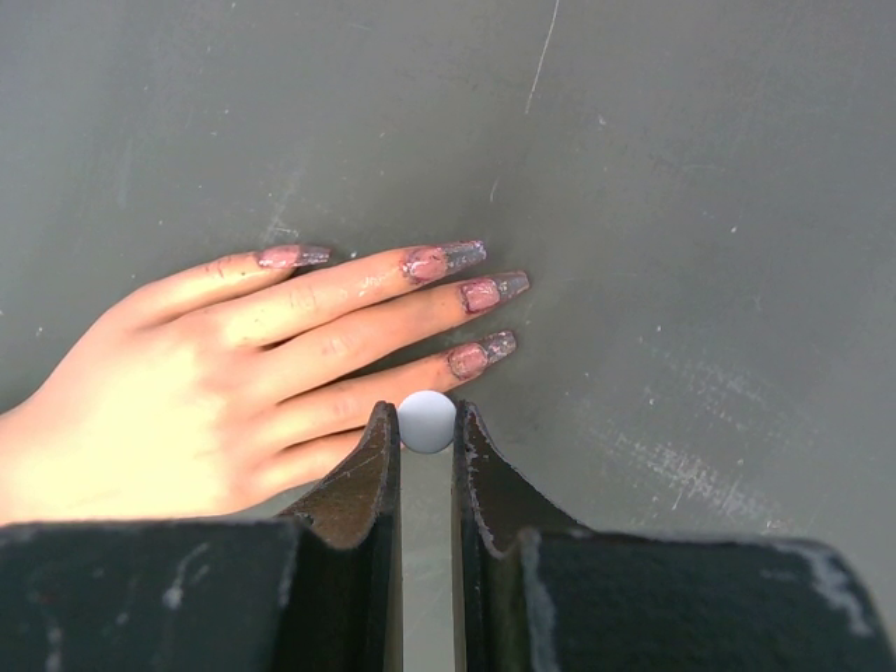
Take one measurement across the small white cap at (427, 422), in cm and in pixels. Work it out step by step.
Actual span: about 1.5 cm
Edges: (427, 391), (427, 452)
Span in pixels = 452 - 391 = 61 px
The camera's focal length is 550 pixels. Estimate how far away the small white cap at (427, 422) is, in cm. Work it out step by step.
Depth = focal length * actual span / span in pixels = 550 * 1.5 / 61 = 13.5 cm
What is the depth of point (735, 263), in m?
0.173
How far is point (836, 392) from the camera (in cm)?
16.8
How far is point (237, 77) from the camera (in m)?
0.209
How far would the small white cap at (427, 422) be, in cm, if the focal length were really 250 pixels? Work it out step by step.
Depth = focal length * actual span / span in pixels = 250 * 1.5 / 61 = 6.1 cm
